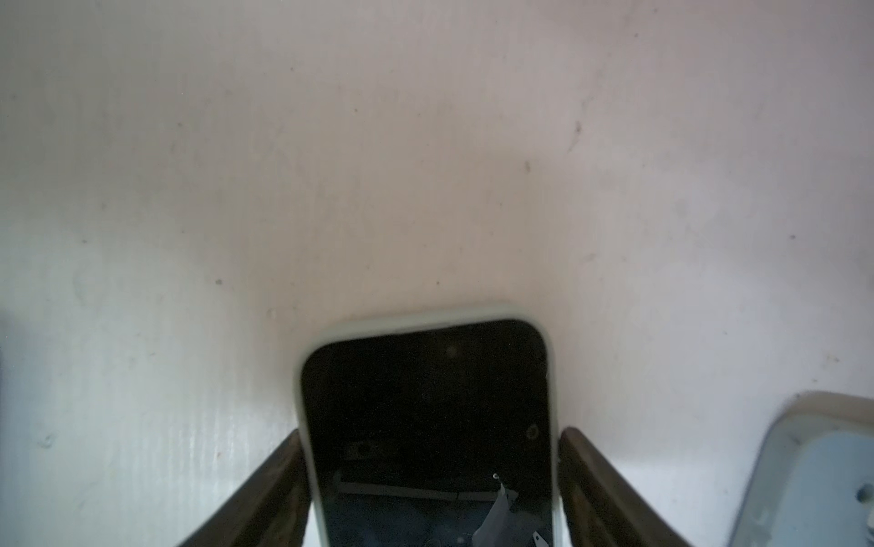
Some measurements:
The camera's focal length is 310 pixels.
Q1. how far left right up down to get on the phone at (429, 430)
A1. Left: 0.002 metres, up: 0.010 metres.

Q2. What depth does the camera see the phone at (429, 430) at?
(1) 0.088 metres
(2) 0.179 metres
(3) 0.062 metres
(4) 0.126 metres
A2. 1

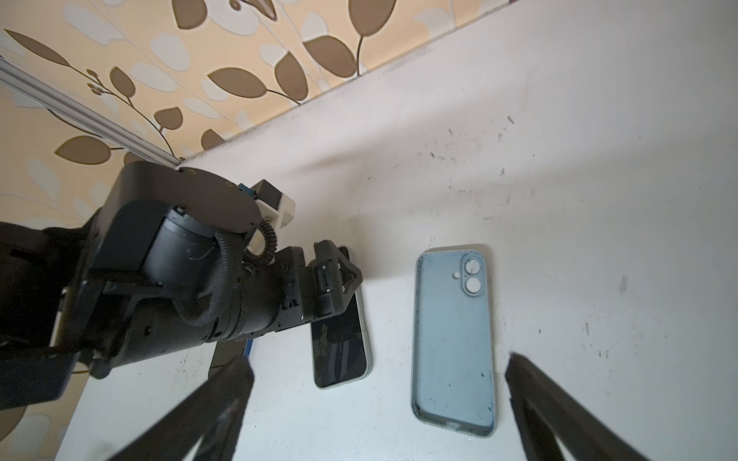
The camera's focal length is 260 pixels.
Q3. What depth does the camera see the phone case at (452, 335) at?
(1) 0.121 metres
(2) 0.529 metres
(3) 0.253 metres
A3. 3

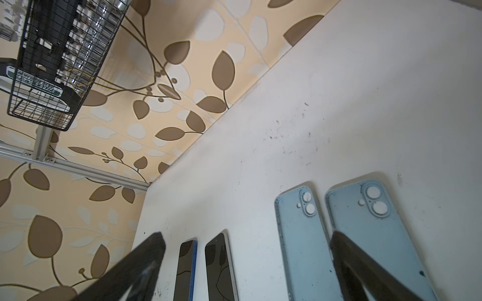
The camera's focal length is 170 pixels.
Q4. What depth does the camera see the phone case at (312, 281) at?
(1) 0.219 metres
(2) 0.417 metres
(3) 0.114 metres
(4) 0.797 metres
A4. 1

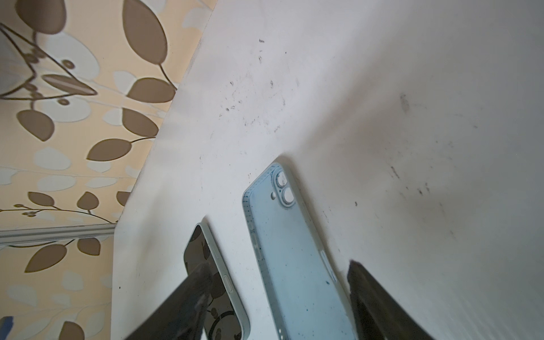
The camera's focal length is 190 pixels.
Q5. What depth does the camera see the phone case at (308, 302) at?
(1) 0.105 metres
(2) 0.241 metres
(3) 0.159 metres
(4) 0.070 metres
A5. 3

